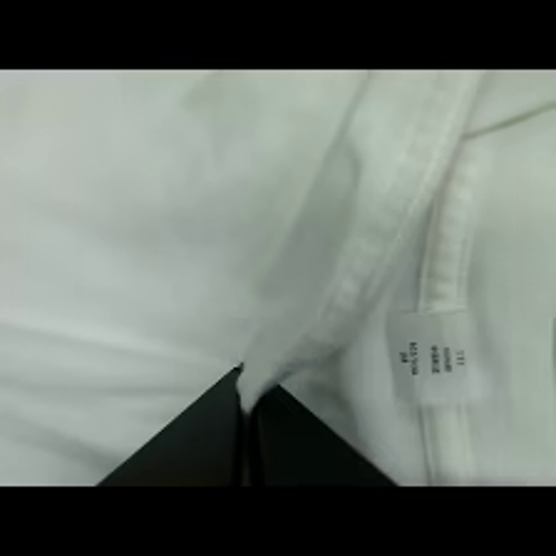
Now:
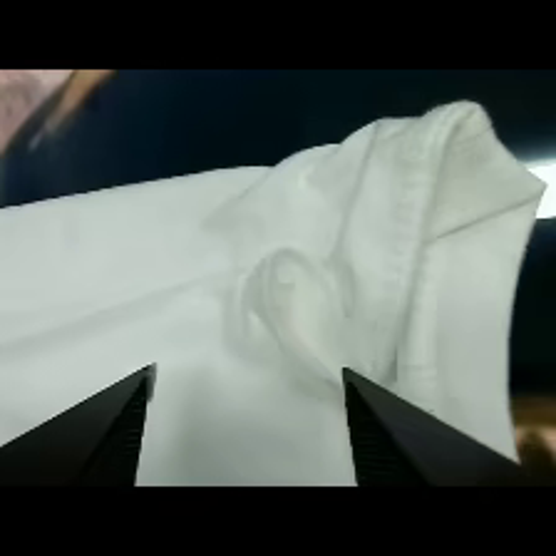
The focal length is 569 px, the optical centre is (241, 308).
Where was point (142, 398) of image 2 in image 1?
on the gripper
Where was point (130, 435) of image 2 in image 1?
on the gripper
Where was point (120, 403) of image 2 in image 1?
on the gripper
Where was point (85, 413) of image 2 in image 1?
on the gripper
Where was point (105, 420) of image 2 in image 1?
on the gripper
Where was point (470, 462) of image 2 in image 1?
on the gripper
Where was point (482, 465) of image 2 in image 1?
on the gripper
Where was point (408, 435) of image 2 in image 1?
on the gripper
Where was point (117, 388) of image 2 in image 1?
on the gripper
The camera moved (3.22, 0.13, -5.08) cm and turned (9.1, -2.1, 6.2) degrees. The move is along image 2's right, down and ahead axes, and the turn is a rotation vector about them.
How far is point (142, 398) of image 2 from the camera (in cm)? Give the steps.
Same point in image 1: it moves with the camera, so can't triangulate
Depth: about 18.8 cm
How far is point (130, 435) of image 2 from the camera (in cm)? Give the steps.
Same point in image 1: it moves with the camera, so can't triangulate
Depth: about 17.8 cm
